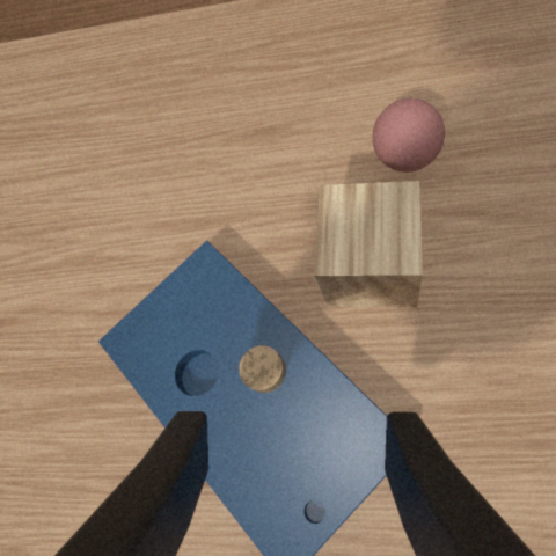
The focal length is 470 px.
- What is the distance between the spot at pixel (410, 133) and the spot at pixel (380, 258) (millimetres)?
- Approx. 60 millimeters.
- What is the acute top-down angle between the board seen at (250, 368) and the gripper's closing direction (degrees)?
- Approx. 46 degrees.
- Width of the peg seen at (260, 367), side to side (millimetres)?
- Approx. 16 millimeters.
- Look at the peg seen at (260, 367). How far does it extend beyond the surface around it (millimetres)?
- Approx. 7 millimeters.
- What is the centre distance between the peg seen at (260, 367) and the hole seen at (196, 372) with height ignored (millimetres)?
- Approx. 28 millimeters.
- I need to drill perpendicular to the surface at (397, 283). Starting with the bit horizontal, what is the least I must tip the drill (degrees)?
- Approx. 0 degrees.
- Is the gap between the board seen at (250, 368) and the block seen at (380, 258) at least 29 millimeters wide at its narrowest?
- No.
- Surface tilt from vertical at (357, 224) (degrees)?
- Approx. 90 degrees.
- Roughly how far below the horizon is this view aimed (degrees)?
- Approx. 65 degrees.
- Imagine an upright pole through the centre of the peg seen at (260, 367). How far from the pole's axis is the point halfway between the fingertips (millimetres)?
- Approx. 33 millimeters.
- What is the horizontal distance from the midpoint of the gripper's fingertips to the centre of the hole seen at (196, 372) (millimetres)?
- Approx. 54 millimeters.
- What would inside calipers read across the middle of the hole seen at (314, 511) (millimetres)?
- Approx. 7 millimeters.
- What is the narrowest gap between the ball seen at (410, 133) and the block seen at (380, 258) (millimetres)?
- Approx. 21 millimeters.
